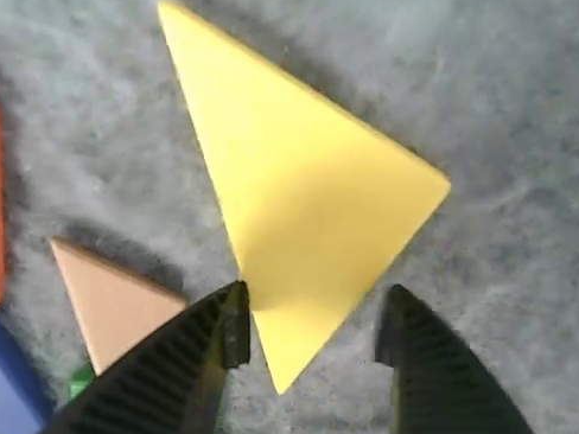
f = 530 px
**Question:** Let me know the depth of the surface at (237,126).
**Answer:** 11.2 centimetres

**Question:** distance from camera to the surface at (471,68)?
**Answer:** 11.5 centimetres

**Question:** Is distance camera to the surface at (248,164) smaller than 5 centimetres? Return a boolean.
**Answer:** false

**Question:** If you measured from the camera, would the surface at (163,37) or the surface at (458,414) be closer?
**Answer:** the surface at (458,414)

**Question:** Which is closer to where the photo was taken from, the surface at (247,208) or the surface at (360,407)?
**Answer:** the surface at (247,208)

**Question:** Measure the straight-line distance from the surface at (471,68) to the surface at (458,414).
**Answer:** 7.1 centimetres

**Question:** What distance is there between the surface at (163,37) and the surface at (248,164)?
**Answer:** 3.2 centimetres

